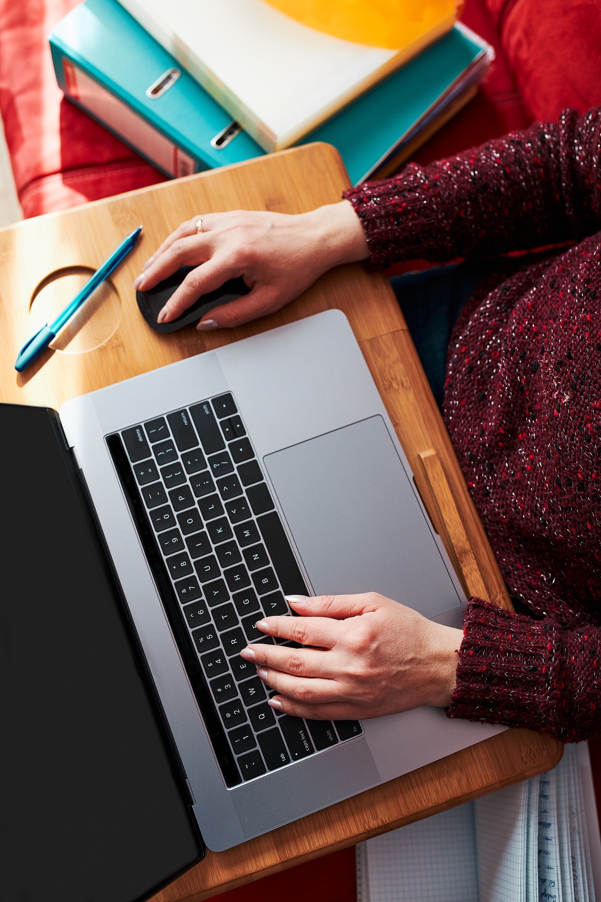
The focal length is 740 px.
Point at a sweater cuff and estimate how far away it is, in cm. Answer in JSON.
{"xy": [506, 668], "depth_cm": 52.0}
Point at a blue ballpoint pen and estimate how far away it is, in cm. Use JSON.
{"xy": [74, 305], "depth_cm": 55.3}
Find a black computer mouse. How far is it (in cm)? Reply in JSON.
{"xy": [193, 311], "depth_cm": 55.9}
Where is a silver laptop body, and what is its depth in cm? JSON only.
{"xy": [327, 540], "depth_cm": 52.9}
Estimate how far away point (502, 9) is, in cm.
76.1
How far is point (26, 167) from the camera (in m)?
0.73
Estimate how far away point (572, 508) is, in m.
0.53
